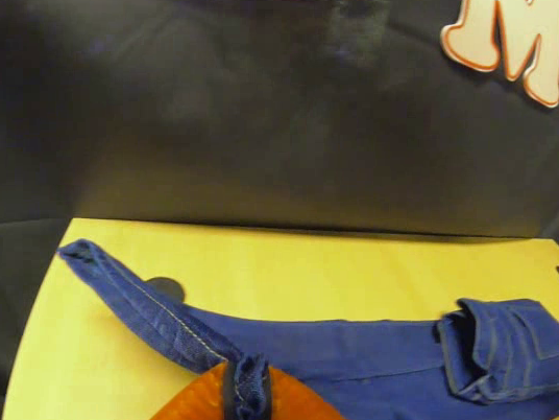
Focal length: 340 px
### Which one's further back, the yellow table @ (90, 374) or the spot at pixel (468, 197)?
the spot at pixel (468, 197)

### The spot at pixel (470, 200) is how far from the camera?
0.512 m

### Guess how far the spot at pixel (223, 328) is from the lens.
0.313 m

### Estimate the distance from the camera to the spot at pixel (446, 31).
0.294 m

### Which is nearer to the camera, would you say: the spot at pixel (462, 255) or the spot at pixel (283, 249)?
the spot at pixel (283, 249)

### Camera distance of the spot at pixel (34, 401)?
0.178 m

